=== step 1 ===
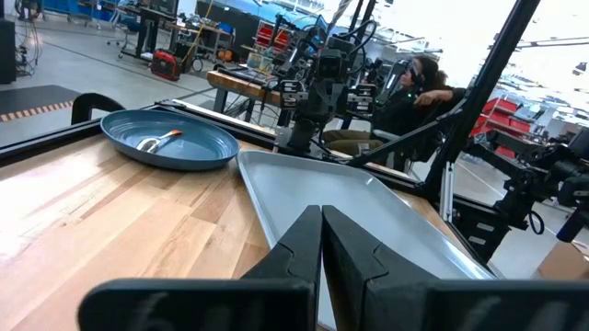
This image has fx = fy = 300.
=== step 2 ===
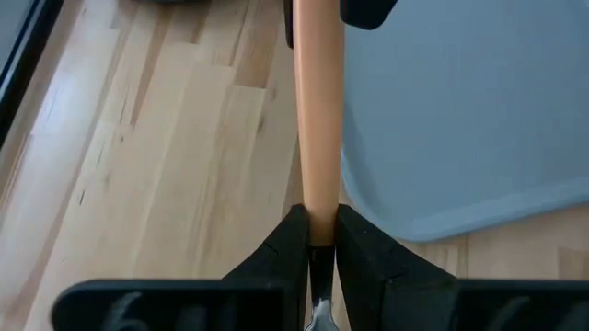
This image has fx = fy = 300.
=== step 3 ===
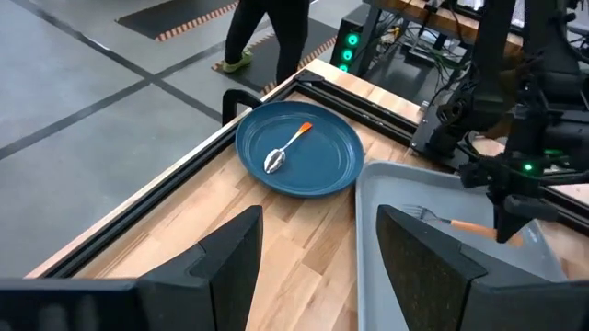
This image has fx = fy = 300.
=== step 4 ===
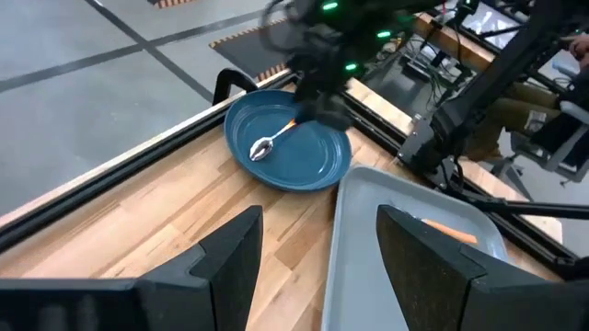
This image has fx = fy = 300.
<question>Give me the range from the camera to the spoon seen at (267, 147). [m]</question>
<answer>0.6 m</answer>
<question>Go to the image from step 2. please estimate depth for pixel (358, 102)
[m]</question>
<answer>0.3 m</answer>
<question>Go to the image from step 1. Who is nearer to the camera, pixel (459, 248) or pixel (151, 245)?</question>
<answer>pixel (151, 245)</answer>
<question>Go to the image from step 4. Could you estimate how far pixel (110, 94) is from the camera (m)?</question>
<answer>1.7 m</answer>
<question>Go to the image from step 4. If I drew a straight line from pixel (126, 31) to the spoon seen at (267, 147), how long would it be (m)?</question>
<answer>2.1 m</answer>
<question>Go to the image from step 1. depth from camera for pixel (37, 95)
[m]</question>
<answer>2.9 m</answer>
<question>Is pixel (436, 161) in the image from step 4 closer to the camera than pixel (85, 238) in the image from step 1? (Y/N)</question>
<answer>N</answer>
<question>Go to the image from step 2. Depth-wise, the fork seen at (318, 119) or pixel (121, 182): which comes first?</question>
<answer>the fork seen at (318, 119)</answer>
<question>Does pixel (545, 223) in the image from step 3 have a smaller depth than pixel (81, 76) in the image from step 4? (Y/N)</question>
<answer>Y</answer>
